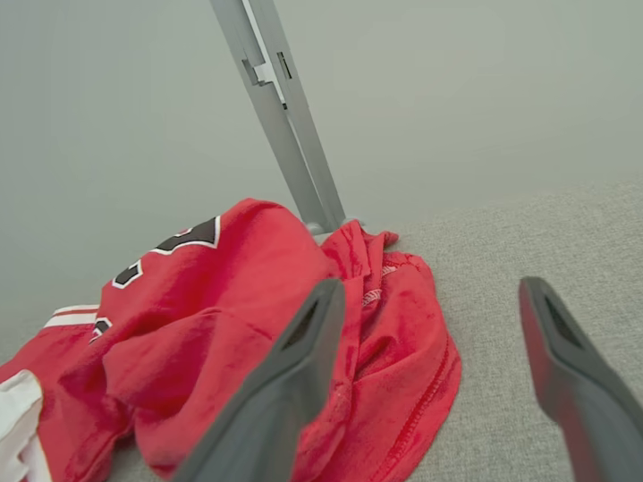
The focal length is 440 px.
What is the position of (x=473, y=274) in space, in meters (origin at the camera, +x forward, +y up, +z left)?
(0.287, -0.023, -0.103)

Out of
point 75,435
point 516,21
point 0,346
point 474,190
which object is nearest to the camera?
point 75,435

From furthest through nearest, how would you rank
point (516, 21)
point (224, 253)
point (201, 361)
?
point (516, 21)
point (224, 253)
point (201, 361)

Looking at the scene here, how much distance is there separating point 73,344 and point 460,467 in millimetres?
289

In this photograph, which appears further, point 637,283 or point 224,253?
point 224,253

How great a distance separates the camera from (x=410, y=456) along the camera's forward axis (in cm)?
18.8

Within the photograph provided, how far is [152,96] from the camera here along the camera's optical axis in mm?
709

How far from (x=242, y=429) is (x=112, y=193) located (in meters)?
0.813

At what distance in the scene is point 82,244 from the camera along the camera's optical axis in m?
0.875

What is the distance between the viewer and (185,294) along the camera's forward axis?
0.283m

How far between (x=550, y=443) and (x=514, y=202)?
25.2 cm

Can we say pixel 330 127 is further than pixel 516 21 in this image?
Yes

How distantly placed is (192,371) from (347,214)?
0.541 meters

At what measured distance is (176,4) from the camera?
63.7 centimetres

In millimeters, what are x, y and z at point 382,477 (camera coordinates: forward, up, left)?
(185, -102, -26)

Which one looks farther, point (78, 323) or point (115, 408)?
point (78, 323)

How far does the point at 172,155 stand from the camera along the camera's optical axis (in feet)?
2.466

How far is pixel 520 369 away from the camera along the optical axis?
209 millimetres

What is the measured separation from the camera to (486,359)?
221 millimetres

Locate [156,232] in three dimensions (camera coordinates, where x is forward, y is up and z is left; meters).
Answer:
(0.833, 0.013, 0.275)

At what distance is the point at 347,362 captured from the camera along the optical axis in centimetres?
22.0

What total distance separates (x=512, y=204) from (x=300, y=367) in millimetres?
345

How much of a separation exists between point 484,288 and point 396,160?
431mm
